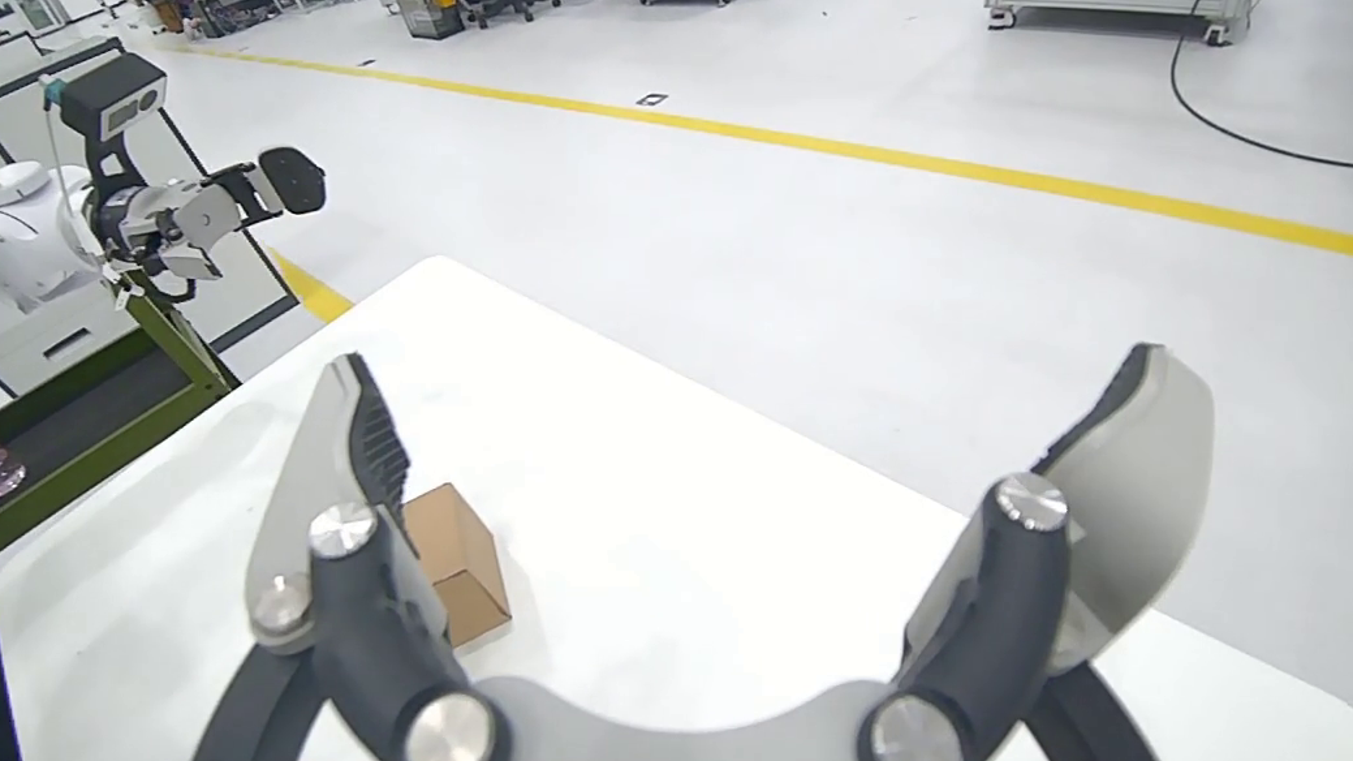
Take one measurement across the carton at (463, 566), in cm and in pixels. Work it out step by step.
Real span ≈ 11.5 cm
Edges: (432, 489), (490, 633)
Apparent span = √((490 - 432)² + (633 - 489)²) = 155 px
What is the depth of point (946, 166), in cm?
199.3
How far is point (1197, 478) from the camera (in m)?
0.076
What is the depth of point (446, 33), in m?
3.545
